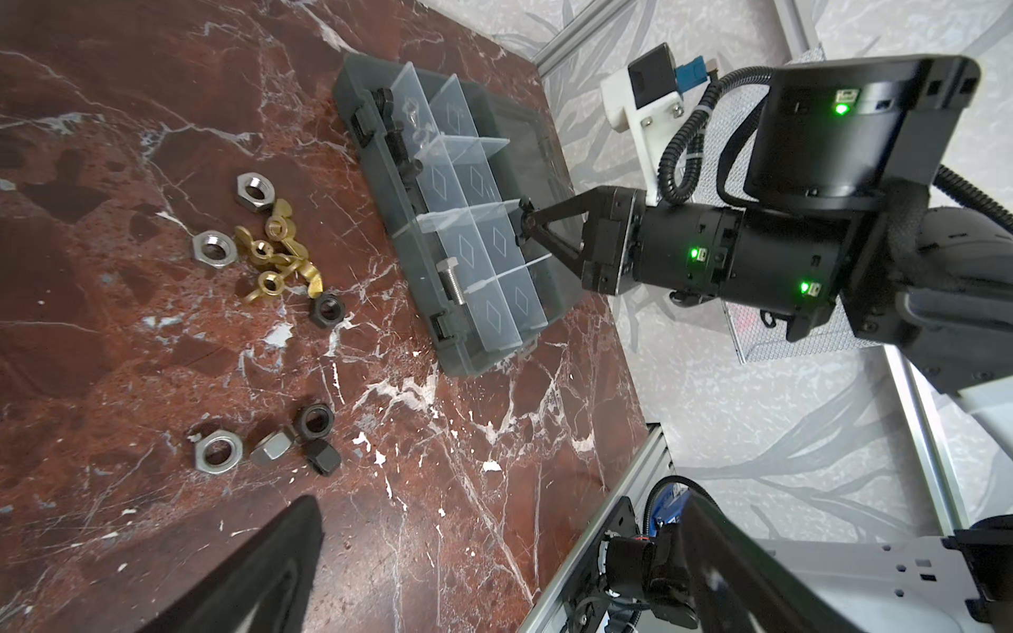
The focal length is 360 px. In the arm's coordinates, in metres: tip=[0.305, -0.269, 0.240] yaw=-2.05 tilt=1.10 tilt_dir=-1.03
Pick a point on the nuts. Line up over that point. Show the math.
Nuts: pixel (255, 191)
Going straight down, the gripper lands at: (258, 493)
Error right in the picture: about -0.051 m
Error up in the picture: about 0.202 m
Picture right, in the arm's axes = (cos(yaw), sin(yaw)) = (cos(-2.05), sin(-2.05)) = (-0.461, -0.887)
Picture up, in the arm's axes = (-sin(yaw), cos(yaw)) = (0.887, -0.461)
Move = error right * picture right + error up * picture up = -0.051 * (-0.461, -0.887) + 0.202 * (0.887, -0.461) = (0.203, -0.048) m
Target = tip + move = (0.305, -0.269) + (0.203, -0.048) = (0.508, -0.317) m
Length of the move = sqrt(0.203^2 + (-0.048)^2) = 0.209 m
Lined up before the move (within 0.02 m)? 0.209 >= 0.02, so no
